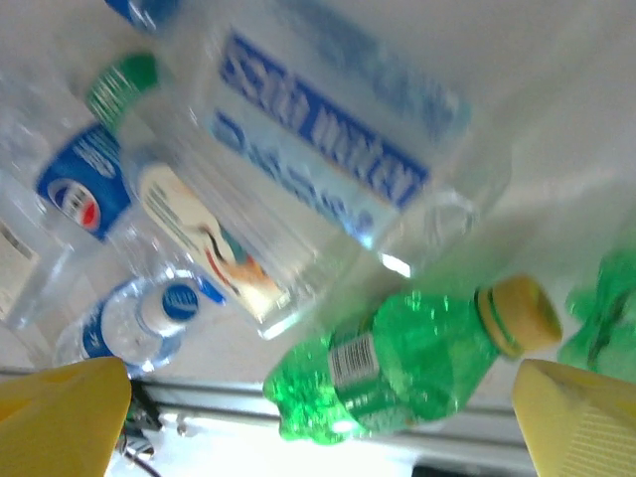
The arm's lateral step to align the jaws with the green bottle at pixel 407,363 is 1.5 in right.
Measured along the approach axis, the fingertips are short of the green bottle at pixel 407,363 by 2.3 in.
